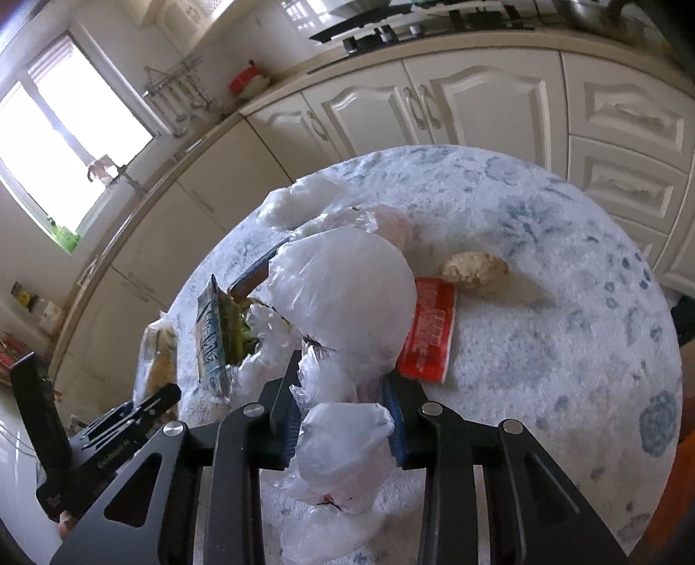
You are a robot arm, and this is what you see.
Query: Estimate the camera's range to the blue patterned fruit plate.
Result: not in view
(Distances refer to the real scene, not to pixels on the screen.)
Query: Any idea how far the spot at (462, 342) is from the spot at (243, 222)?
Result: 0.359 metres
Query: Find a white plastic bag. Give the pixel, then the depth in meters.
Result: (345, 288), 0.096 metres
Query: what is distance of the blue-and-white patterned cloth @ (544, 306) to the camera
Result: 0.141 metres
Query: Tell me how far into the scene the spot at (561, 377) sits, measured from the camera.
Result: 0.113 metres
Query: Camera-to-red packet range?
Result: 0.166 metres
